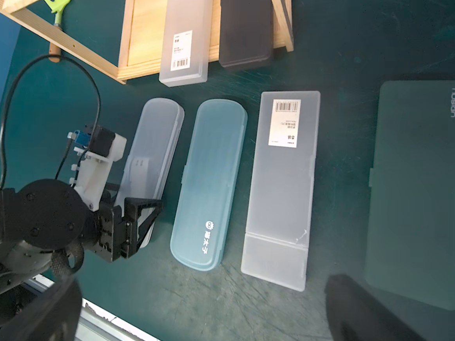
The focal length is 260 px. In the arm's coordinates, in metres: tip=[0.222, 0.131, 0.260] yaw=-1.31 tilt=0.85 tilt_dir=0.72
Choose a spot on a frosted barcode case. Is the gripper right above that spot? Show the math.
Frosted barcode case: at (279, 214)
Going straight down, the gripper lands at: (291, 249)
Offset right in the image: about -0.010 m
Offset up in the image: about 0.035 m
Image right, in the arm's axes = (cos(yaw), sin(yaw)) = (cos(-1.31), sin(-1.31)) = (0.258, -0.966)
Image up, in the arm's axes = (-sin(yaw), cos(yaw)) = (0.966, 0.258)
Move = offset right * image right + offset up * image up = -0.010 * (0.258, -0.966) + 0.035 * (0.966, 0.258) = (0.031, 0.019) m
New position = tip + move = (0.222, 0.131) + (0.031, 0.019) = (0.253, 0.150) m
Distance to move = sqrt(0.031^2 + 0.019^2) = 0.036 m
Lined up (within 0.02 m)? 0.036 >= 0.02, so no
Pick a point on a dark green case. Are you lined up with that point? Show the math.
Dark green case: at (412, 260)
Going straight down, the gripper lands at: (291, 249)
Offset right in the image: about 0.108 m
Offset up in the image: about -0.006 m
Image right, in the arm's axes = (cos(yaw), sin(yaw)) = (cos(-1.31), sin(-1.31)) = (0.258, -0.966)
Image up, in the arm's axes = (-sin(yaw), cos(yaw)) = (0.966, 0.258)
Move = offset right * image right + offset up * image up = 0.108 * (0.258, -0.966) + (-0.006) * (0.966, 0.258) = (0.022, -0.106) m
New position = tip + move = (0.222, 0.131) + (0.022, -0.106) = (0.244, 0.025) m
Distance to move = sqrt(0.022^2 + (-0.106)^2) = 0.108 m
Lined up (within 0.02 m)? 0.108 >= 0.02, so no
